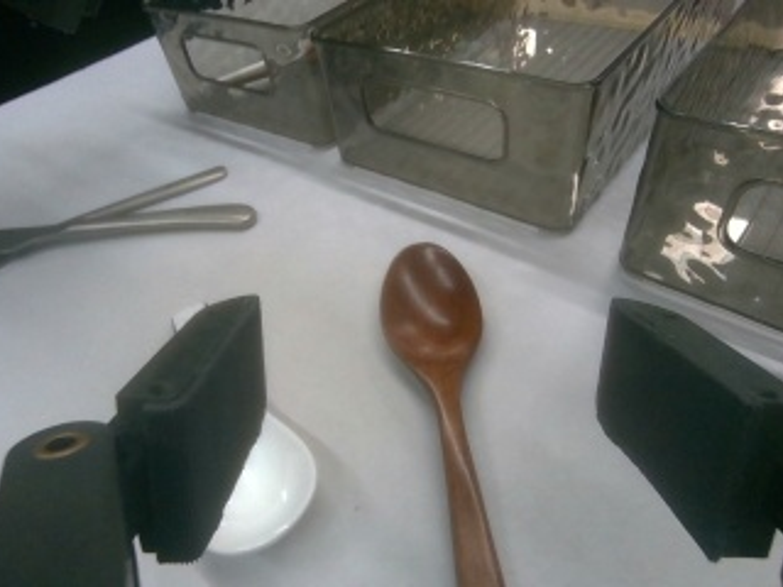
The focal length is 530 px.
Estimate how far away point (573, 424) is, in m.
0.19
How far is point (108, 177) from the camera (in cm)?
35.4
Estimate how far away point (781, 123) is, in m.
0.30
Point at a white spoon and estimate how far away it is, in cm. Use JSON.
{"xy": [265, 483], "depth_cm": 18.6}
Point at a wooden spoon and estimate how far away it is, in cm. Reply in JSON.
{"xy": [434, 331], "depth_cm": 20.7}
